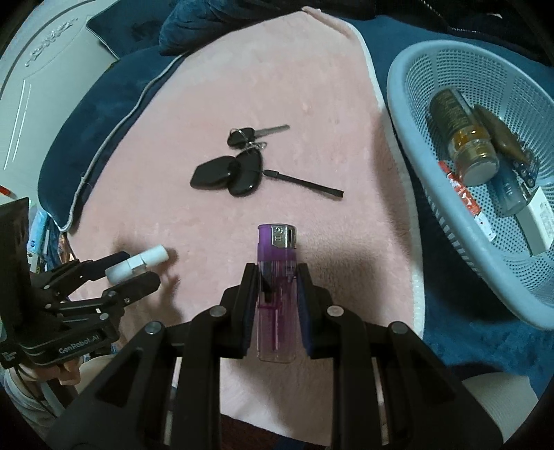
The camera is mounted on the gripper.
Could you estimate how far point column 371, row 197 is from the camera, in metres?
Maybe 0.138 m.

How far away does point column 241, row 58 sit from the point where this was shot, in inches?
Estimated at 10.8 in.

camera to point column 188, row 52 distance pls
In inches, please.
Looks like 14.9 in.

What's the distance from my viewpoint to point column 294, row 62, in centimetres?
The depth is 22.0 cm.

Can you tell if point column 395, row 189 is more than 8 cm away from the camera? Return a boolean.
true

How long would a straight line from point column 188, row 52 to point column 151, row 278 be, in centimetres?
Roughly 55.1 cm.

